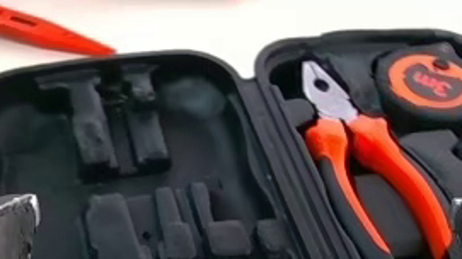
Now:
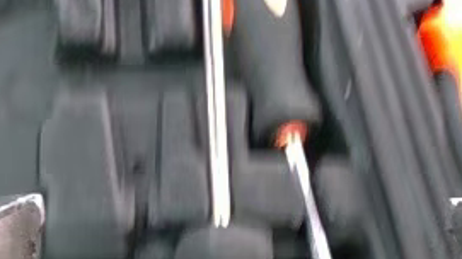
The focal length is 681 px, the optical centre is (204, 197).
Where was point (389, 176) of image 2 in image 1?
[298, 221]
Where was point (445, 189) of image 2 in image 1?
[331, 225]
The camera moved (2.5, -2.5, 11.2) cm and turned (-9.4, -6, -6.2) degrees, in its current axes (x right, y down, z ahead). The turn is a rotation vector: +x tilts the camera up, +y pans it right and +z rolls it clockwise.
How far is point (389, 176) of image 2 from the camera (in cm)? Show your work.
Match in image 1: (298, 221)
Lens distortion: small
Without the rotation = (298, 221) rotated by (9.4, 6, 6.2) degrees = (376, 123)
Disparity in y = 123 − 176 = -53 px
Pixels from centre = 123 − 197 = -74 px
Depth = (focal length × move down − pixels from centre × move ahead) ÷ disparity = (681 × (-2.5) − (-74) × 11.2) ÷ (-53) = (-1702.5 − (-828.8)) ÷ (-53) = -873.7 ÷ (-53) = 16.5 cm
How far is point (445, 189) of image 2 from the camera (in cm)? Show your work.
Match in image 1: (331, 225)
Lens distortion: small
Without the rotation = (331, 225) rotated by (9.4, 6, 6.2) degrees = (410, 130)
Disparity in y = 130 − 189 = -59 px
Pixels from centre = 130 − 197 = -67 px
Depth = (focal length × move down − pixels from centre × move ahead) ÷ disparity = (681 × (-2.5) − (-67) × 11.2) ÷ (-59) = (-1702.5 − (-750.4)) ÷ (-59) = -952.1 ÷ (-59) = 16.1 cm
